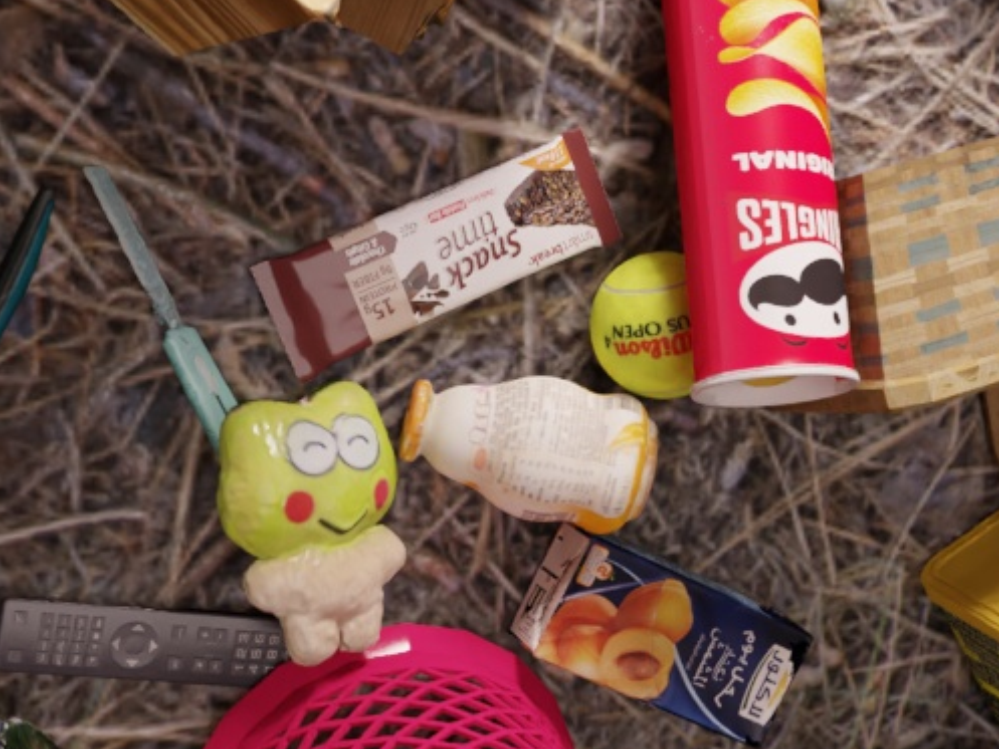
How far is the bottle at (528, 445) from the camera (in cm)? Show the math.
Edges: (404, 417), (653, 478)
Actual span ≈ 11.2 cm
Span in pixels = √((653 − 404)² + (478 − 417)²) = 256 px
Focal length ≈ 1840 px
Depth = focal length × actual span ÷ span in pixels = 1840 × 11.2 ÷ 256 = 80.5 cm
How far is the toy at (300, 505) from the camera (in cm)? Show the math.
Edges: (314, 391), (314, 664)
Actual span ≈ 11.4 cm
Span in pixels = 664 − 391 = 273 px
Depth = focal length × actual span ÷ span in pixels = 1840 × 11.4 ÷ 273 = 76.8 cm
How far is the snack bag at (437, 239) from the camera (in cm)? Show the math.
Edges: (274, 326), (601, 183)
Actual span ≈ 15.5 cm
Span in pixels = √((601 − 274)² + (326 − 183)²) = 357 px
Depth = focal length × actual span ÷ span in pixels = 1840 × 15.5 ÷ 357 = 79.9 cm
